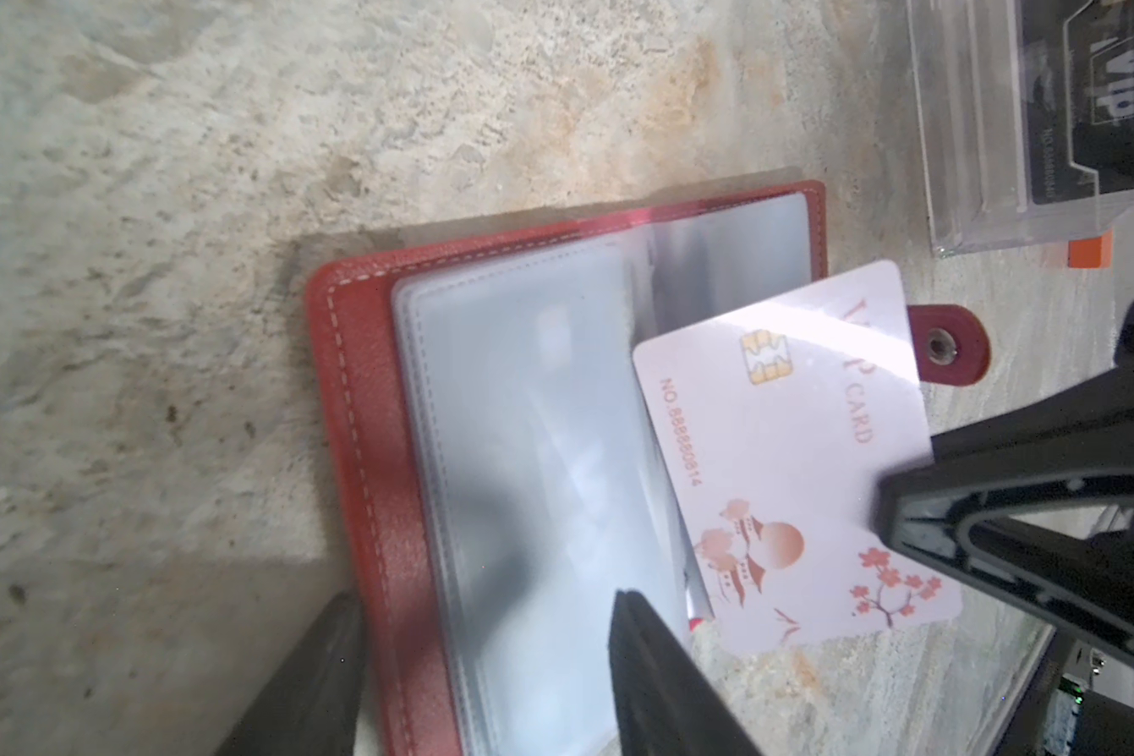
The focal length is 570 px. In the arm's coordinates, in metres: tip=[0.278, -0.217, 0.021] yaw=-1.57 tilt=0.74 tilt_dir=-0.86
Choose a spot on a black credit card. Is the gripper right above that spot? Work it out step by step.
Black credit card: pixel (1120, 64)
Spot straight below the gripper: (447, 594)
Offset right in the image ≈ 0.270 m
Offset up in the image ≈ 0.131 m
Image right, in the arm's axes = (cos(yaw), sin(yaw)) = (cos(-1.57), sin(-1.57)) = (0.001, -1.000)
Image up, in the arm's axes = (-sin(yaw), cos(yaw)) = (1.000, 0.001)
Move = offset right × image right + offset up × image up = 0.270 × (0.001, -1.000) + 0.131 × (1.000, 0.001) = (0.131, -0.270) m
Target = tip + move = (0.278, -0.217) + (0.131, -0.270) = (0.409, -0.487) m
Length of the move = √(0.131² + (-0.270)²) = 0.300 m
Lined up (within 0.02 m)? 0.300 ≥ 0.02, so no
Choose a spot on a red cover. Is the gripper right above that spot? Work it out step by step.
Red cover: pixel (363, 443)
Spot straight below the gripper: (447, 594)
Offset right in the image ≈ -0.016 m
Offset up in the image ≈ 0.028 m
Image right, in the arm's axes = (cos(yaw), sin(yaw)) = (cos(-1.57), sin(-1.57)) = (0.001, -1.000)
Image up, in the arm's axes = (-sin(yaw), cos(yaw)) = (1.000, 0.001)
Move = offset right × image right + offset up × image up = -0.016 × (0.001, -1.000) + 0.028 × (1.000, 0.001) = (0.028, 0.016) m
Target = tip + move = (0.278, -0.217) + (0.028, 0.016) = (0.306, -0.201) m
Length of the move = √(0.028² + 0.016²) = 0.032 m
Lined up (within 0.02 m)? 0.032 ≥ 0.02, so no
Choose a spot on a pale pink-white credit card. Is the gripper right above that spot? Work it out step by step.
Pale pink-white credit card: pixel (786, 443)
Spot straight below the gripper: (447, 594)
Offset right in the image ≈ 0.082 m
Offset up in the image ≈ 0.017 m
Image right, in the arm's axes = (cos(yaw), sin(yaw)) = (cos(-1.57), sin(-1.57)) = (0.001, -1.000)
Image up, in the arm's axes = (-sin(yaw), cos(yaw)) = (1.000, 0.001)
Move = offset right × image right + offset up × image up = 0.082 × (0.001, -1.000) + 0.017 × (1.000, 0.001) = (0.017, -0.082) m
Target = tip + move = (0.278, -0.217) + (0.017, -0.082) = (0.295, -0.299) m
Length of the move = √(0.017² + (-0.082)²) = 0.084 m
Lined up (within 0.02 m)? 0.084 ≥ 0.02, so no
